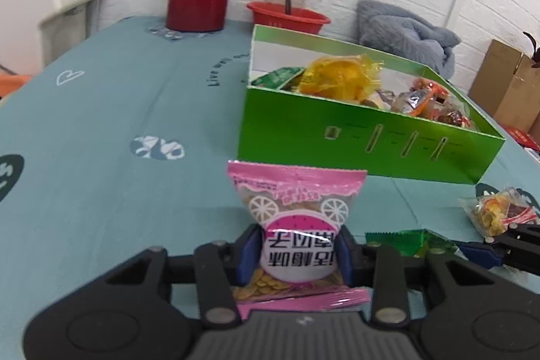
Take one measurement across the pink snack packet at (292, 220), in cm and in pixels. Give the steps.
True size ≈ 6.5 cm
Endpoints: (287, 296), (297, 166)
Size in the image = √((297 − 287)² + (296 − 166)²) = 130 px
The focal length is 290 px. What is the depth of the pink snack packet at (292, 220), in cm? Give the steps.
Depth = focal length × true size / size in the image = 290 × 6.5 / 130 = 14.5 cm
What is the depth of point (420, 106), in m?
0.261
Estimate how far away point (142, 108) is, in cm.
26.5
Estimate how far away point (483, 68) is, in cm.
81.8
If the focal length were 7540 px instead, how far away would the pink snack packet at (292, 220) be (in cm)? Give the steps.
Depth = focal length × true size / size in the image = 7540 × 6.5 / 130 = 377.0 cm
